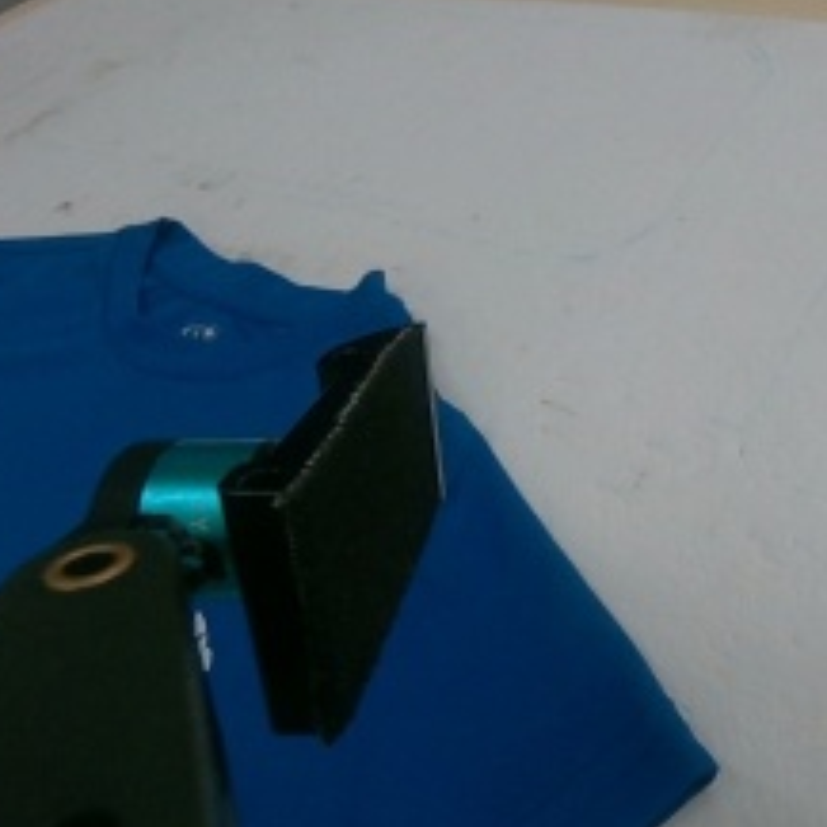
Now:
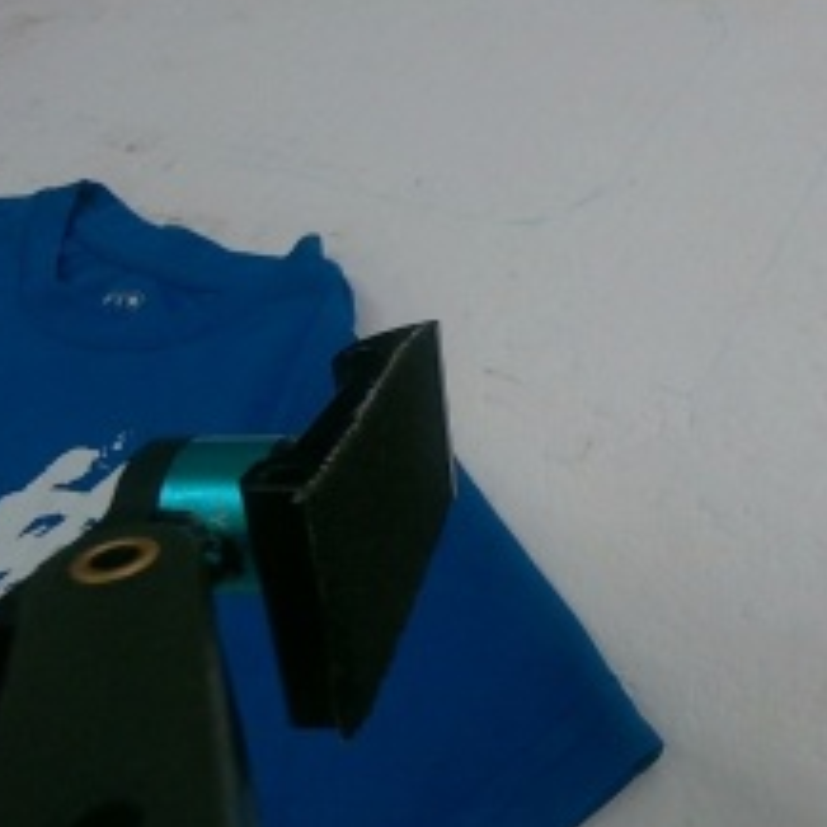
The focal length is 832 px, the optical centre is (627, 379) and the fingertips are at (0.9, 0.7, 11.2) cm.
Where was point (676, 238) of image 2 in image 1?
[725, 273]
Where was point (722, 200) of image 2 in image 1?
[769, 236]
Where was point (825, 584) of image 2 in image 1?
out of view
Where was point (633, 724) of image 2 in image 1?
[688, 748]
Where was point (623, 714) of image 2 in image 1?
[678, 738]
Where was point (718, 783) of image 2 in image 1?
[771, 806]
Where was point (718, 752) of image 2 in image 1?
[771, 776]
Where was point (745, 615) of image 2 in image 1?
[795, 642]
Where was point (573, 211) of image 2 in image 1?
[625, 247]
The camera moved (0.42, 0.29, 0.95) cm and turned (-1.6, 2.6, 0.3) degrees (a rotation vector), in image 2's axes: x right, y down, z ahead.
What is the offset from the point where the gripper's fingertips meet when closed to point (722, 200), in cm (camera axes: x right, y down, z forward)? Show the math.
In image 1: (769, 236)
Lens distortion: small, but the point shifts too little to triangulate reliably
Estimated depth ≈ 29.5 cm
Right of the camera = (x - centre x) · depth / focal length = (722 - 627) · 29.5 / 832 = 3.4 cm
Down from the camera = (y - centre y) · depth / focal length = (200 - 379) · 29.5 / 832 = -6.3 cm
Offset = (right, down, depth) - fingertips = (3.4, -6.3, 29.5) - (0.9, 0.7, 11.2) = (2.5, -7.0, 18.3) cm
Is that point where the fingertips would close? no
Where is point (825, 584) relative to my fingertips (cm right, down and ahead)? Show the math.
In image 1: out of view, so can't triangulate
Estimated depth ≈ 19.5 cm
Right of the camera = (x - centre x) · depth / focal length = (825 - 627) · 19.5 / 832 = 4.6 cm
Down from the camera = (y - centre y) · depth / focal length = (584 - 379) · 19.5 / 832 = 4.8 cm
Offset = (right, down, depth) - fingertips = (4.6, 4.8, 19.5) - (0.9, 0.7, 11.2) = (3.7, 4.1, 8.3) cm
Is that point where the fingertips would close? no
